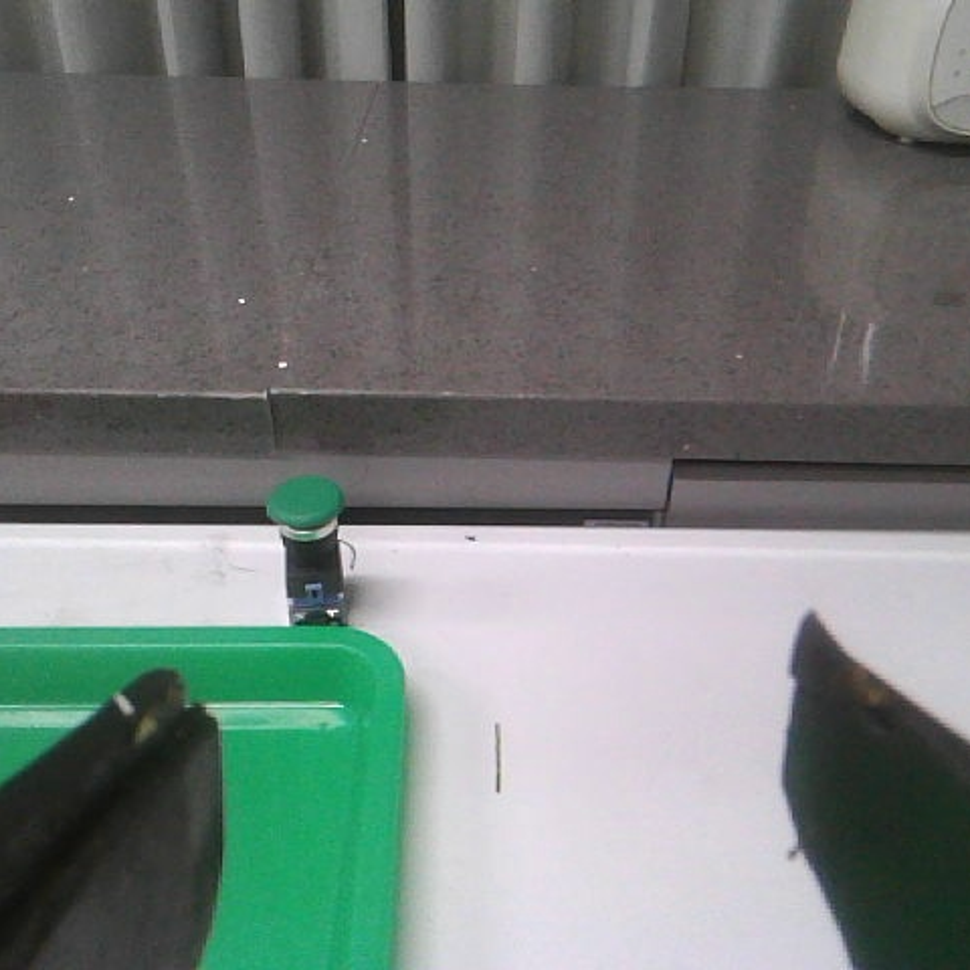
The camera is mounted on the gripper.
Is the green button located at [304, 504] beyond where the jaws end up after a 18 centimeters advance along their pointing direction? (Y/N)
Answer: Y
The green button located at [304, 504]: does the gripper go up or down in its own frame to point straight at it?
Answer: down
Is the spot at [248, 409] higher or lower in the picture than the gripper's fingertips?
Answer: higher
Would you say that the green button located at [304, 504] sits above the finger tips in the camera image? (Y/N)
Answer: Y
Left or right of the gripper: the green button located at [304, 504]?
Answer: left
